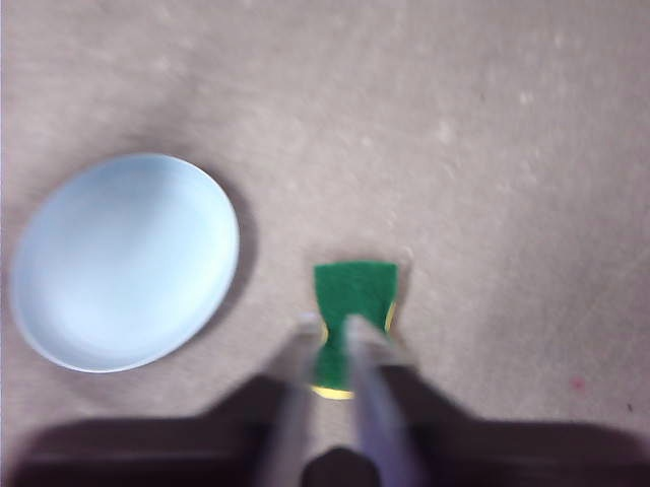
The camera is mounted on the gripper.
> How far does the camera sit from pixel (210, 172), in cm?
45.6 cm
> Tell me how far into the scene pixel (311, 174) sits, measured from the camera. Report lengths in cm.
44.5 cm
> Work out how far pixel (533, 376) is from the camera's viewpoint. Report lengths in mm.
352 mm
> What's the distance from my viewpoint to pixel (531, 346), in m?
0.361 m
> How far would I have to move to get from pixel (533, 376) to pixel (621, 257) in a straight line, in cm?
12.8 cm
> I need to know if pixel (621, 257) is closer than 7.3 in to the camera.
no
